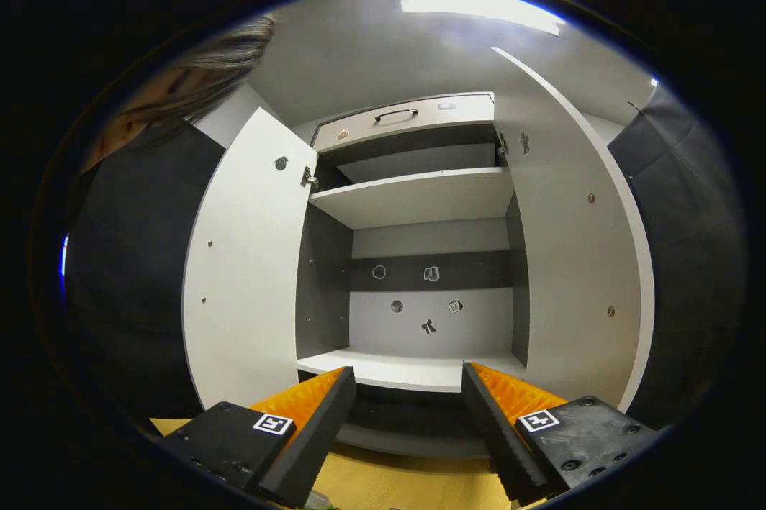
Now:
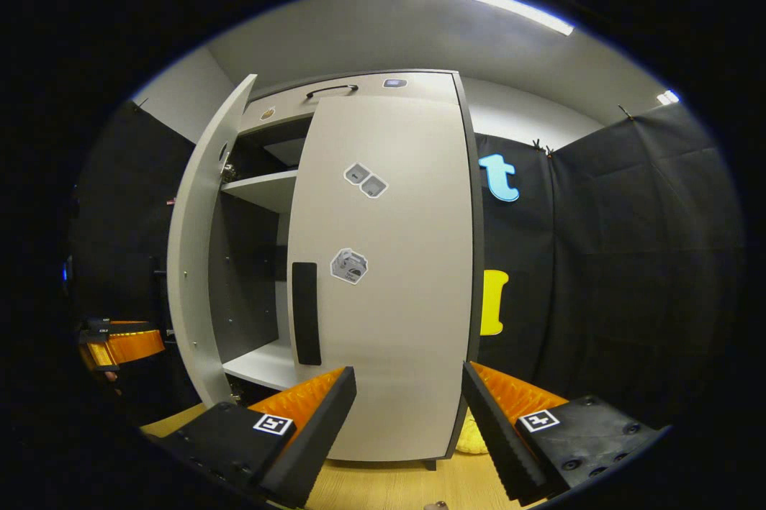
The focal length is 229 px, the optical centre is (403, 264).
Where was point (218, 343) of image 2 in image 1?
[297, 339]
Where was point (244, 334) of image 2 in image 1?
[319, 333]
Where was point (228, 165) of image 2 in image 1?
[313, 178]
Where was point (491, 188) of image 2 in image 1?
hidden
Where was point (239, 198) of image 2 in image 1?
[320, 209]
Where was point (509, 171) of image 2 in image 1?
hidden
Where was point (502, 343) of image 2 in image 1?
hidden
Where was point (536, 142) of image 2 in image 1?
hidden
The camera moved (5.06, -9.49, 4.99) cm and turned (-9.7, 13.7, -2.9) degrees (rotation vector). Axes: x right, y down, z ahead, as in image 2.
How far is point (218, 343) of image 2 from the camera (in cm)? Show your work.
Match in image 1: (297, 339)
Lens distortion: too large to triangulate
Estimated depth: about 35.2 cm
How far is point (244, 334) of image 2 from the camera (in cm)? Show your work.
Match in image 1: (319, 333)
Lens distortion: too large to triangulate
Estimated depth: about 46.0 cm
